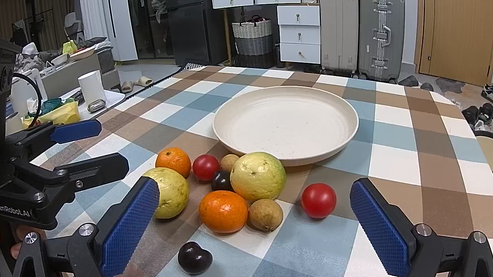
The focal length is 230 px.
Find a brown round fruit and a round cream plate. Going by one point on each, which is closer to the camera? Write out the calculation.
Brown round fruit: pixel (265, 215), depth ~ 17.4 cm
Round cream plate: pixel (301, 125), depth ~ 32.8 cm
Comparison: 17.4 < 32.8
Closer: brown round fruit
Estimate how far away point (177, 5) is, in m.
2.09
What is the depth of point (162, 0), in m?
2.25
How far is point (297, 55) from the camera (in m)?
1.84
